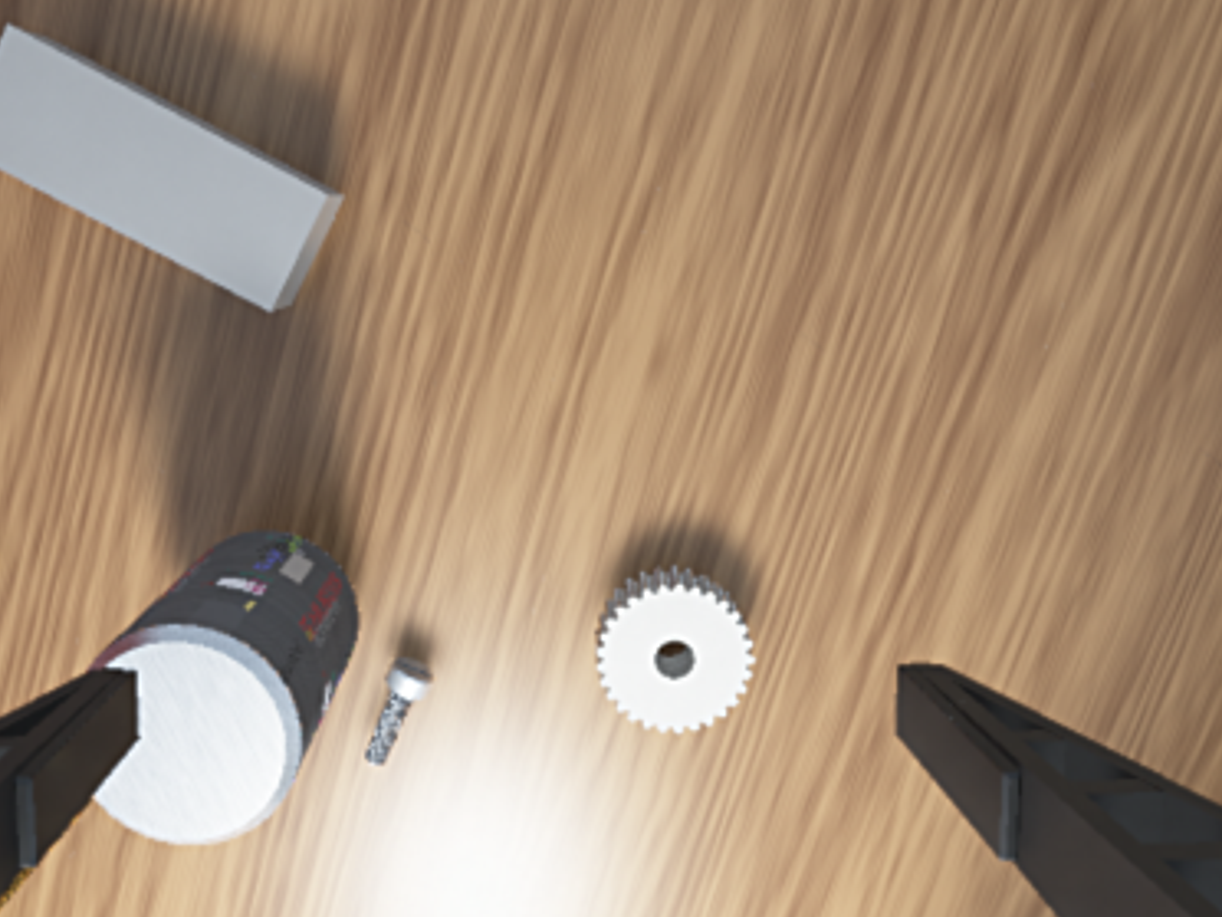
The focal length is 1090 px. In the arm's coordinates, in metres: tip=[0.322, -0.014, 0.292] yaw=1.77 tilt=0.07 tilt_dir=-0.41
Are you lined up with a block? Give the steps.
Block: pixel (149, 169)
Where the gripper would land: (545, 376)
Error right in the picture ≈ -0.141 m
Error up in the picture ≈ 0.079 m
Picture right, in the arm's axes = (cos(yaw), sin(yaw)) = (cos(1.77), sin(1.77)) = (-0.198, 0.980)
Picture up, in the arm's axes = (-sin(yaw), cos(yaw)) = (-0.980, -0.198)
Move = error right × picture right + error up × picture up = -0.141 × (-0.198, 0.980) + 0.079 × (-0.980, -0.198) = (-0.050, -0.154) m
Goal = tip + move = (0.322, -0.014) + (-0.050, -0.154) = (0.272, -0.168) m
Distance to move = √((-0.050)² + (-0.154)²) = 0.162 m
Lined up (within 0.02 m)? 0.162 ≥ 0.02, so no
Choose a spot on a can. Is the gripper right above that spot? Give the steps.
Can: pixel (231, 685)
Where the gripper would land: (545, 376)
Error right in the picture ≈ -0.095 m
Error up in the picture ≈ -0.079 m
Picture right, in the arm's axes = (cos(yaw), sin(yaw)) = (cos(1.77), sin(1.77)) = (-0.198, 0.980)
Picture up, in the arm's axes = (-sin(yaw), cos(yaw)) = (-0.980, -0.198)
Move = error right × picture right + error up × picture up = -0.095 × (-0.198, 0.980) + (-0.079) × (-0.980, -0.198) = (0.096, -0.077) m
Goal = tip + move = (0.322, -0.014) + (0.096, -0.077) = (0.418, -0.091) m
Distance to move = √(0.096² + (-0.077)²) = 0.123 m
Lined up (within 0.02 m)? 0.123 ≥ 0.02, so no
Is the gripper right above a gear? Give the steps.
Gear: pixel (681, 675)
Where the gripper would land: (545, 376)
Error right in the picture ≈ 0.052 m
Error up in the picture ≈ -0.115 m
Picture right, in the arm's axes = (cos(yaw), sin(yaw)) = (cos(1.77), sin(1.77)) = (-0.198, 0.980)
Picture up, in the arm's axes = (-sin(yaw), cos(yaw)) = (-0.980, -0.198)
Move = error right × picture right + error up × picture up = 0.052 × (-0.198, 0.980) + (-0.115) × (-0.980, -0.198) = (0.102, 0.074) m
Goal = tip + move = (0.322, -0.014) + (0.102, 0.074) = (0.424, 0.060) m
Distance to move = √(0.102² + 0.074²) = 0.126 m
Lined up (within 0.02 m)? 0.126 ≥ 0.02, so no
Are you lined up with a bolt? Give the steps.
Bolt: pixel (405, 691)
Where the gripper would land: (545, 376)
Error right in the picture ≈ -0.055 m
Error up in the picture ≈ -0.122 m
Picture right, in the arm's axes = (cos(yaw), sin(yaw)) = (cos(1.77), sin(1.77)) = (-0.198, 0.980)
Picture up, in the arm's axes = (-sin(yaw), cos(yaw)) = (-0.980, -0.198)
Move = error right × picture right + error up × picture up = -0.055 × (-0.198, 0.980) + (-0.122) × (-0.980, -0.198) = (0.130, -0.030) m
Goal = tip + move = (0.322, -0.014) + (0.130, -0.030) = (0.452, -0.044) m
Distance to move = √(0.130² + (-0.030)²) = 0.133 m
Lined up (within 0.02 m)? 0.133 ≥ 0.02, so no
